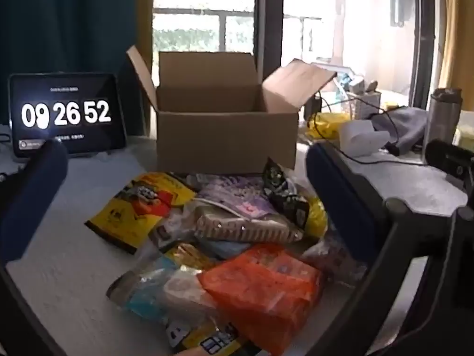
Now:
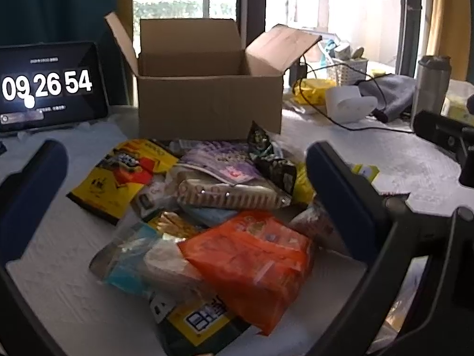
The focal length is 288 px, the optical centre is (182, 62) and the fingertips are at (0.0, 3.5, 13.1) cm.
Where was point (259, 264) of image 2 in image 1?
[272, 294]
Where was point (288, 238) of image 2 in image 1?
[299, 270]
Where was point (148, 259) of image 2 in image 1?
[167, 288]
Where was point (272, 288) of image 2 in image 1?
[283, 316]
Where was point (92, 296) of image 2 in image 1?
[109, 320]
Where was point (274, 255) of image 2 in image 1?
[286, 286]
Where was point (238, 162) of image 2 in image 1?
[253, 197]
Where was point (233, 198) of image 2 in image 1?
[248, 232]
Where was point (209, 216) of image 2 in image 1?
[224, 248]
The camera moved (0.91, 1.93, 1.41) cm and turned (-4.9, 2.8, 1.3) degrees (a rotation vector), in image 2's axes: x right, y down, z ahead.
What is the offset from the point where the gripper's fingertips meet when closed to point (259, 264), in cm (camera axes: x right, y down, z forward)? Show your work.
In image 1: (272, 294)
Lens distortion: too large to triangulate
Estimated depth ≈ 17.7 cm
Right of the camera ≈ 6.0 cm
Down from the camera ≈ 15.7 cm
From the fingertips = (right, down, depth) - fingertips = (6.0, 15.7, 17.7) - (0.0, 3.5, 13.1) = (6.0, 12.2, 4.6) cm
Would closing now pinch that exact spot? no
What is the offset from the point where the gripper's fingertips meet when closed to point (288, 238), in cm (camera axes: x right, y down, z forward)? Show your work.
In image 1: (299, 270)
Lens distortion: too large to triangulate
Estimated depth ≈ 22.7 cm
Right of the camera ≈ 10.3 cm
Down from the camera ≈ 17.0 cm
From the fingertips = (right, down, depth) - fingertips = (10.3, 17.0, 22.7) - (0.0, 3.5, 13.1) = (10.3, 13.5, 9.6) cm
Would closing now pinch that exact spot? no
